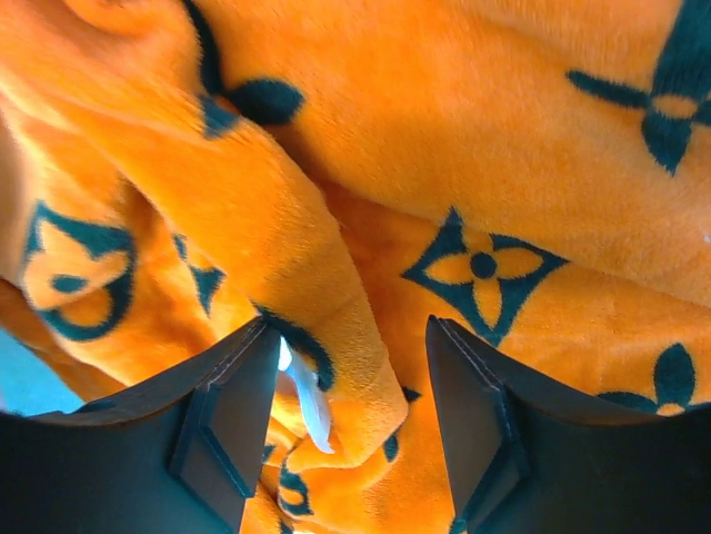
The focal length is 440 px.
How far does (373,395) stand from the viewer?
0.526 feet

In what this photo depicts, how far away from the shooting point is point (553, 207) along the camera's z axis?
0.126 m

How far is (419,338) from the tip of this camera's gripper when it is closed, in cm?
4.5

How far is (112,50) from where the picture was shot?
0.106 meters

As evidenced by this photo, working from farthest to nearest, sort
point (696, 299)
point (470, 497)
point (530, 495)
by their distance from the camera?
point (696, 299) → point (470, 497) → point (530, 495)

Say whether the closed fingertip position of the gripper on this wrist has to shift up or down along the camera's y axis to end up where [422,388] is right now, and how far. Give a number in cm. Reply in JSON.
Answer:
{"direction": "down", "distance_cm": 3.8}

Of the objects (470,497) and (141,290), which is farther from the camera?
(141,290)

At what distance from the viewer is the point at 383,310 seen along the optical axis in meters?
0.175

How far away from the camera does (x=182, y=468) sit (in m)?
0.068

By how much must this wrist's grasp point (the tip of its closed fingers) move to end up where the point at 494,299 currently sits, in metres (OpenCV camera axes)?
(0.055, -0.006, 0.013)

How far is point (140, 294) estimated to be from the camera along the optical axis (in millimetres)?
181

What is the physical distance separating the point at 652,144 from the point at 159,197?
0.451 ft

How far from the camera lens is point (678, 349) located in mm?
156

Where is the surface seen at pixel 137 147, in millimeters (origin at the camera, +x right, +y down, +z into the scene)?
(-59, -32, 119)

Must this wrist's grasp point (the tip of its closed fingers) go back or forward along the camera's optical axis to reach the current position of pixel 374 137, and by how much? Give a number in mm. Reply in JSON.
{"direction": "back", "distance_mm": 30}

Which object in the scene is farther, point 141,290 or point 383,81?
point 141,290

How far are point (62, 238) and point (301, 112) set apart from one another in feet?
0.315

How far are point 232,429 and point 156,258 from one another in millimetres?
106

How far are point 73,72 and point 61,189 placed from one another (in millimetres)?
45

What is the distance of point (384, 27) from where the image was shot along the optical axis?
0.107m

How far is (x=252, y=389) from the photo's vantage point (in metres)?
0.113

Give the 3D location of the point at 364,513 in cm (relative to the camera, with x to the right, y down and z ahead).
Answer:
(0.6, 12.4, 21.7)

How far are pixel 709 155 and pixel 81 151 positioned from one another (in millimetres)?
180

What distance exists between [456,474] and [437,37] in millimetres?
108

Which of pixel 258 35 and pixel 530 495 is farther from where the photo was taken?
pixel 258 35

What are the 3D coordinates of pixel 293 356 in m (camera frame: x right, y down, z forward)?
(-0.021, 0.032, 0.153)

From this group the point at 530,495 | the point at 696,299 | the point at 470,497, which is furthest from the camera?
the point at 696,299
